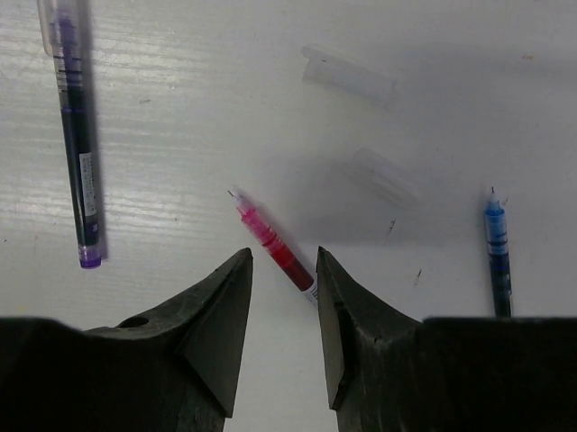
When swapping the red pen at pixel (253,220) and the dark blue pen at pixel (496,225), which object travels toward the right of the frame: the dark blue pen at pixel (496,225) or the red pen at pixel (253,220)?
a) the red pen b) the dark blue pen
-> a
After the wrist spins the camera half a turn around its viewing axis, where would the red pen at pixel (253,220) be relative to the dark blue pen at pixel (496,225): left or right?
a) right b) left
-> a
